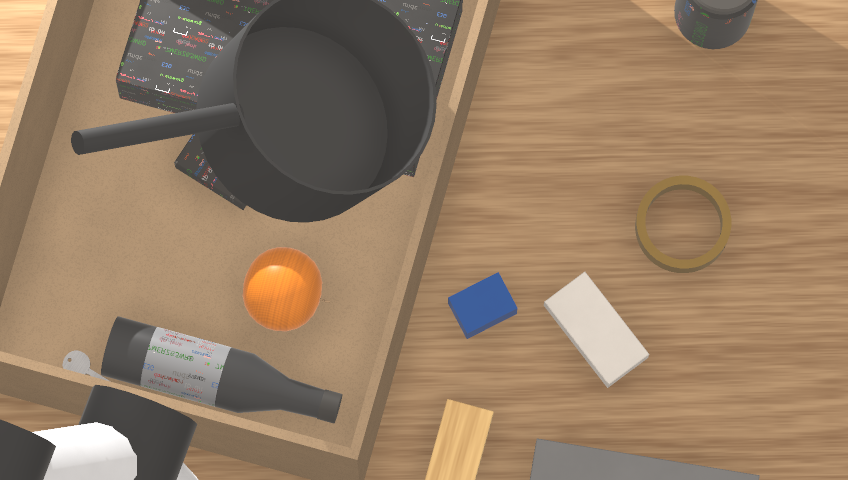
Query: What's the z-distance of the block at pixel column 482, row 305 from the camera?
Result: Approximately 3.84 m.
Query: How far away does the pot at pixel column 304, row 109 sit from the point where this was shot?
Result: Approximately 3.72 m.
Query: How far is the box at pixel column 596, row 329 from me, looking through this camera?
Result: Approximately 3.84 m.
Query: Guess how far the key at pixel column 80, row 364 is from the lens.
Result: Approximately 3.85 m.
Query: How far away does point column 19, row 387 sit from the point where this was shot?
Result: Approximately 3.77 m.
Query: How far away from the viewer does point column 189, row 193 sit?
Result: Approximately 3.89 m.
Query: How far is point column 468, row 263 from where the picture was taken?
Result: Approximately 3.88 m.
